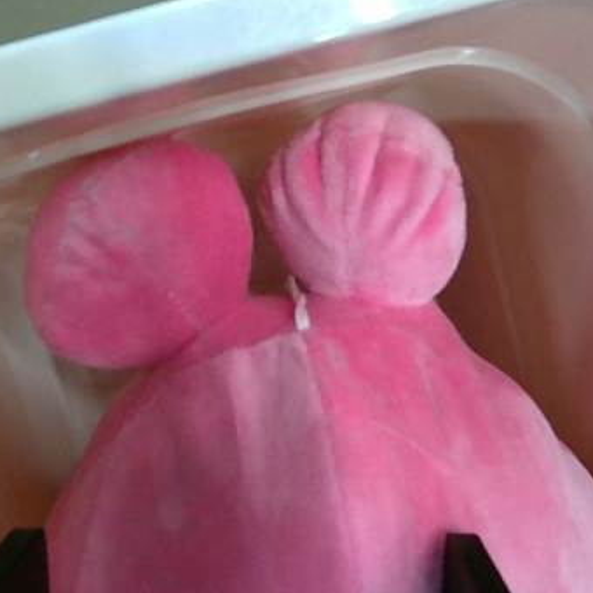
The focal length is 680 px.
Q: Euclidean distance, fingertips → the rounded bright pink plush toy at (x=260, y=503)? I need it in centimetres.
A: 3 cm.
